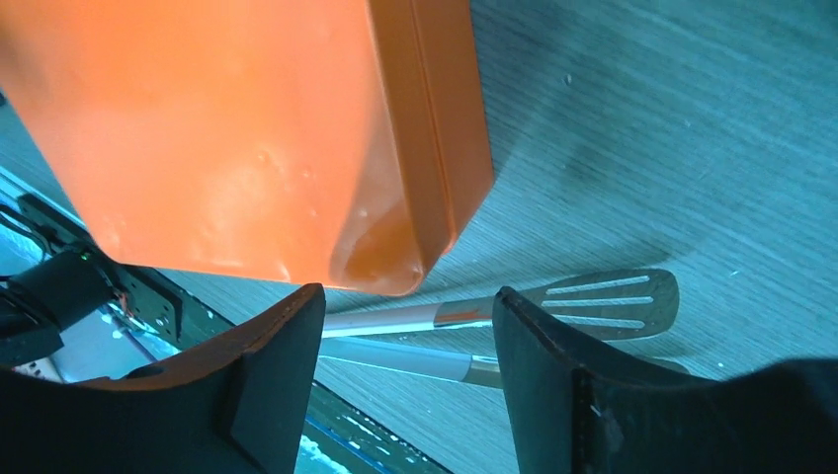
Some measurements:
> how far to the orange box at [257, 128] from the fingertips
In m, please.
0.074
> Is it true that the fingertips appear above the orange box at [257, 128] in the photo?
no
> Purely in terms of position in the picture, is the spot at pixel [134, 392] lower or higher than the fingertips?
lower
